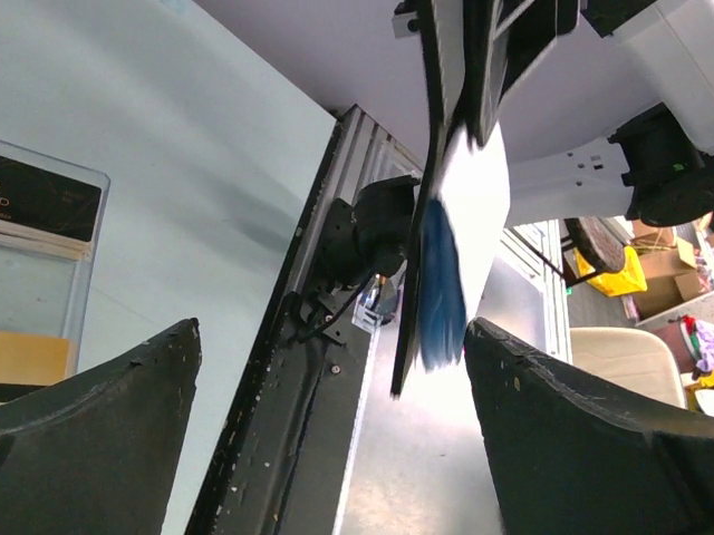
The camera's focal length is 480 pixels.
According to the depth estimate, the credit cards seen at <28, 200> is 348 millimeters from the camera.
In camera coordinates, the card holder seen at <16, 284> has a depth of 362 millimeters.
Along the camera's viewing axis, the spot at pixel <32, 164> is 355 millimeters out.
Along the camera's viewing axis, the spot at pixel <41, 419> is 70 millimeters out.
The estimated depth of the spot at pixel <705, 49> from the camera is 311 millimeters.
